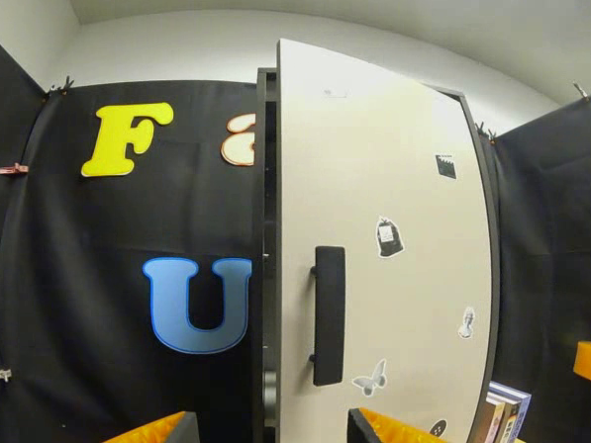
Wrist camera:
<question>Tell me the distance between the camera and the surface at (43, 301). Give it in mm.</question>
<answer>Approx. 679 mm</answer>
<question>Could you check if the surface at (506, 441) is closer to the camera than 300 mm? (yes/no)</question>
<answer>No</answer>
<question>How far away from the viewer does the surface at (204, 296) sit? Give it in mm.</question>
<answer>Approx. 792 mm</answer>
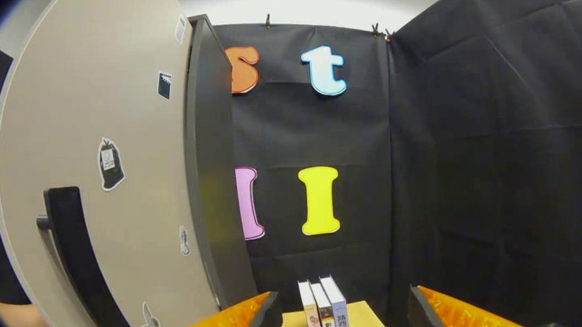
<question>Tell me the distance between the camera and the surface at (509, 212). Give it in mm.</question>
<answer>Approx. 444 mm</answer>
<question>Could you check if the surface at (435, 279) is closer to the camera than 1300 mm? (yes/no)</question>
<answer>Yes</answer>
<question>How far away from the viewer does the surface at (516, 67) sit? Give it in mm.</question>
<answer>Approx. 398 mm</answer>
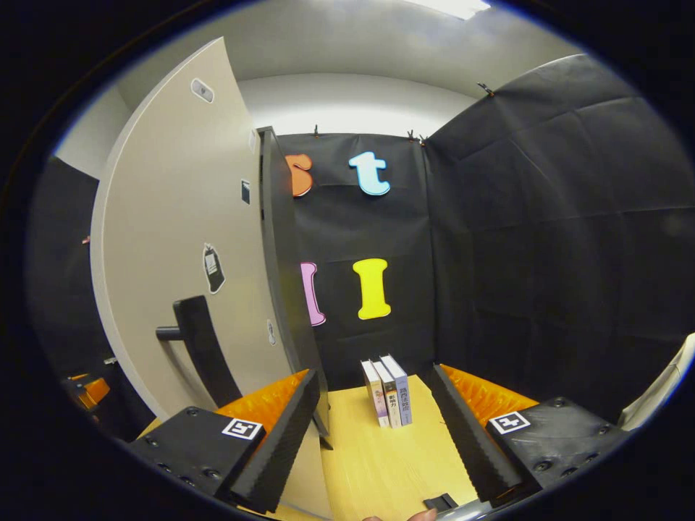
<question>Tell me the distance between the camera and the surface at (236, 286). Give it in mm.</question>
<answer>Approx. 256 mm</answer>
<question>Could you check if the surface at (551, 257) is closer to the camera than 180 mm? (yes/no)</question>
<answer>No</answer>
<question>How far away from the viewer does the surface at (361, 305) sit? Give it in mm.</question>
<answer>Approx. 976 mm</answer>
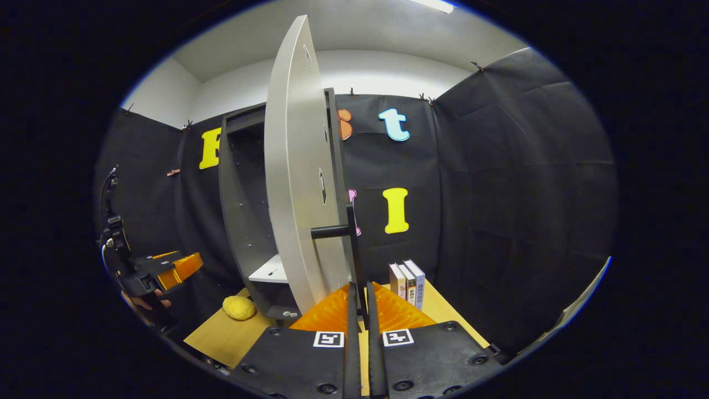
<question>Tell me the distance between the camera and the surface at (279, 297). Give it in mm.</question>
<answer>Approx. 538 mm</answer>
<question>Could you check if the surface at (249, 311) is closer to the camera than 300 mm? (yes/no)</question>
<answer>No</answer>
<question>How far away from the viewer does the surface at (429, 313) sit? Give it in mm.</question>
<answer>Approx. 533 mm</answer>
